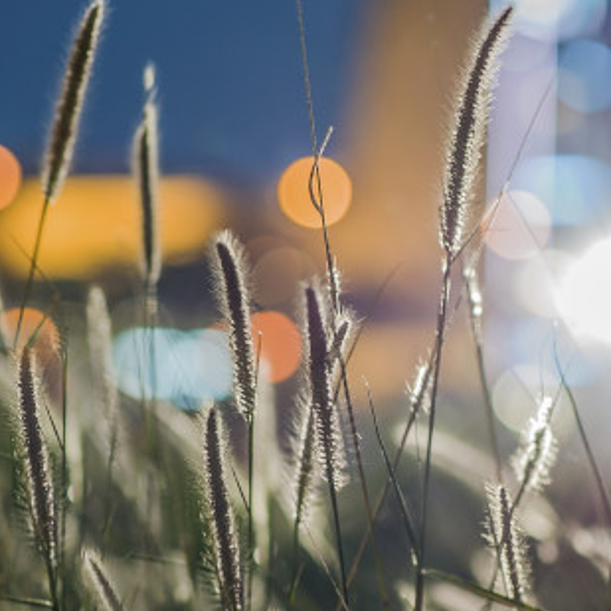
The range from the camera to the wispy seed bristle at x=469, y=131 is 49.3 centimeters.
